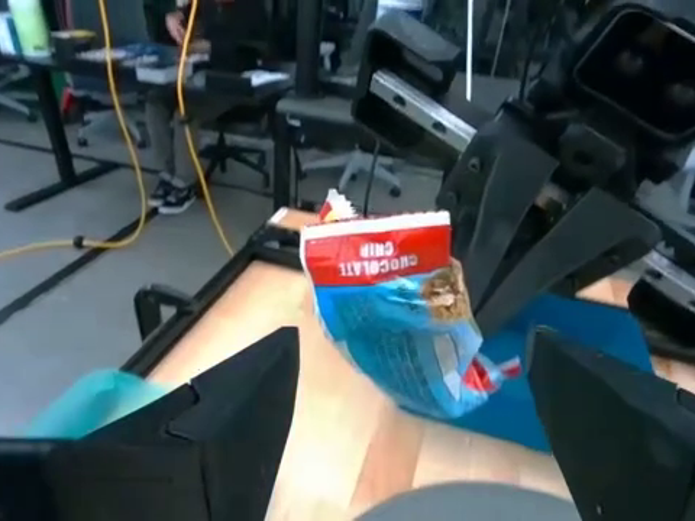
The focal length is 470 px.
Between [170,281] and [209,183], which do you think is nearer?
[170,281]

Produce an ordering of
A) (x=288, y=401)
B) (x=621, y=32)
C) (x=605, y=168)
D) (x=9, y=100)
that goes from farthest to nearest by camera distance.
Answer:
(x=9, y=100)
(x=605, y=168)
(x=621, y=32)
(x=288, y=401)

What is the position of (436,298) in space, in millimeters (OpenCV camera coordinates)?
(22, 9, 113)

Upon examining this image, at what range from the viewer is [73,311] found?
6.327ft

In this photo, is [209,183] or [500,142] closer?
[500,142]

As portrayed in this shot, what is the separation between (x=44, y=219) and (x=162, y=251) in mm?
783

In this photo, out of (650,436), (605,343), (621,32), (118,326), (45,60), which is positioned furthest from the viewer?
(45,60)

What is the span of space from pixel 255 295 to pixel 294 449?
24.6 cm

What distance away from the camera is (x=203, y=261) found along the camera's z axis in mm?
2329

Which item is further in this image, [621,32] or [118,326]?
[118,326]

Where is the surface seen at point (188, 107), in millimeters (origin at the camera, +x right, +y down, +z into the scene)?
(-707, -681, 2100)

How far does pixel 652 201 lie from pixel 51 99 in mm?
3455

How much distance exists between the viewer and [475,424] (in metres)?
0.458

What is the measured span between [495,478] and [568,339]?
388mm

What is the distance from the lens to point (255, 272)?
0.679 metres

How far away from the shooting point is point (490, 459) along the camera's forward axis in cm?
44.0

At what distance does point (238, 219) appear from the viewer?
2.741 metres

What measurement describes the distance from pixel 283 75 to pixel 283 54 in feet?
1.722

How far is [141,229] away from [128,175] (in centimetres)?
82.1

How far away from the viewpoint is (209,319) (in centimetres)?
58.2

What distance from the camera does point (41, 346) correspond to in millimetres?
1753

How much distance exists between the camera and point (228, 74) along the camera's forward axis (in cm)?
198.9

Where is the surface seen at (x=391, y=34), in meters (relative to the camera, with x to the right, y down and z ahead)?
(0.017, -0.085, 0.176)
